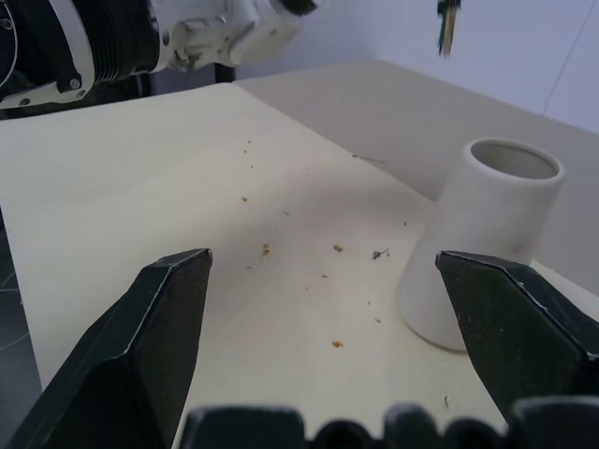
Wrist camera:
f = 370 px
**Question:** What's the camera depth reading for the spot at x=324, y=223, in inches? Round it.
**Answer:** 15 in

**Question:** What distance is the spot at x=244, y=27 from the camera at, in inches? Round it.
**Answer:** 9 in

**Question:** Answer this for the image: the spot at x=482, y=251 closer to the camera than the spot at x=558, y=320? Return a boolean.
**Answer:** false

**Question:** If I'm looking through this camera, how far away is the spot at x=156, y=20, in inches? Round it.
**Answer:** 7 in

